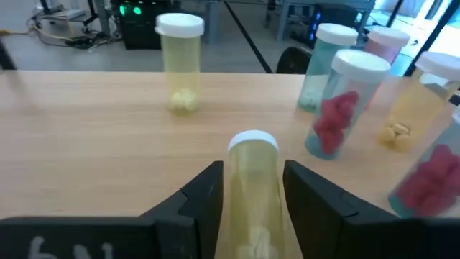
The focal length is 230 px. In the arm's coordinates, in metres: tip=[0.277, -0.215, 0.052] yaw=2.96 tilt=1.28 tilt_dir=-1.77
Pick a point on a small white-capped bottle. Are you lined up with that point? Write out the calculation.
Small white-capped bottle: pixel (253, 188)
Going straight down, the gripper lands at: (254, 170)
Offset right in the image ~ -0.003 m
Offset up in the image ~ -0.014 m
Image right, in the arm's axes = (cos(yaw), sin(yaw)) = (cos(2.96), sin(2.96)) = (-0.984, 0.181)
Image up, in the arm's axes = (-sin(yaw), cos(yaw)) = (-0.181, -0.984)
Move = offset right * image right + offset up * image up = -0.003 * (-0.984, 0.181) + (-0.014) * (-0.181, -0.984) = (0.005, 0.013) m
Goal = tip + move = (0.277, -0.215) + (0.005, 0.013) = (0.282, -0.202) m
Distance to move = sqrt(0.005**2 + 0.013**2) = 0.014 m
Lined up (within 0.02 m)? 0.014 < 0.02, so yes
